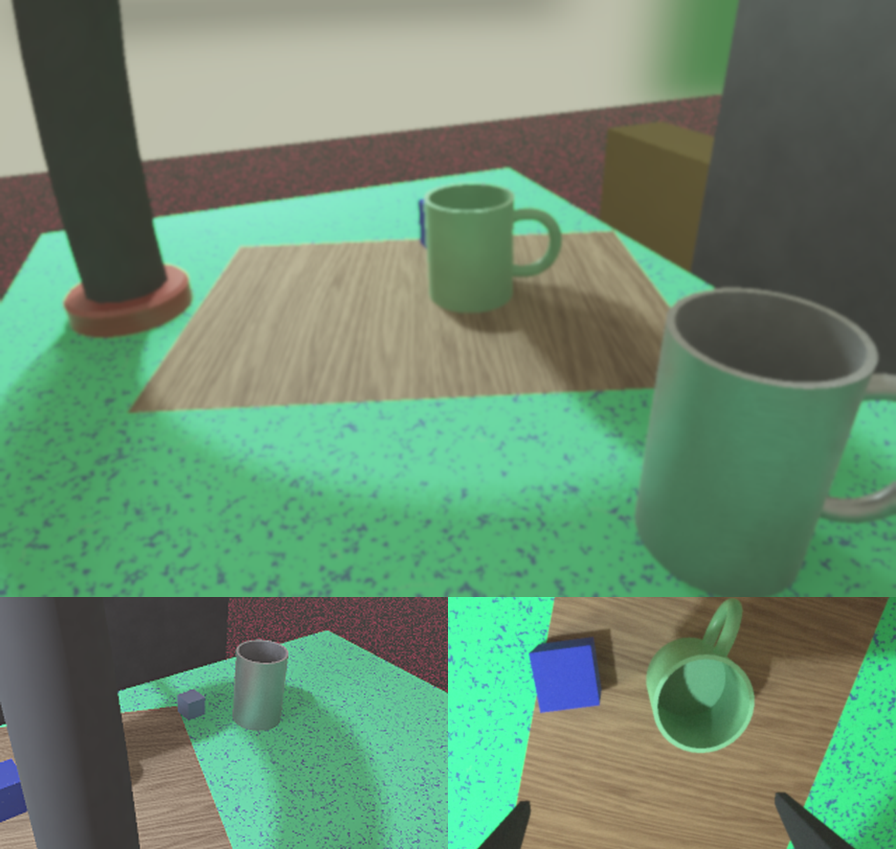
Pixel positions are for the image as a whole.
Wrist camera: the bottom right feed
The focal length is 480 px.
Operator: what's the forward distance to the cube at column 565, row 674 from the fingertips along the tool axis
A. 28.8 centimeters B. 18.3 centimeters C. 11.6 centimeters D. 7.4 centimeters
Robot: B
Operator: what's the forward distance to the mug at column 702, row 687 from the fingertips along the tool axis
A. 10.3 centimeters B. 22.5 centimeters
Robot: B
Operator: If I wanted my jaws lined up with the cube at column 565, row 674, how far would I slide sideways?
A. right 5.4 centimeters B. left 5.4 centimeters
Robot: B
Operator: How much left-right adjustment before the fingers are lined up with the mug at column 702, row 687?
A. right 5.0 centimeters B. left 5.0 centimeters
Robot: A
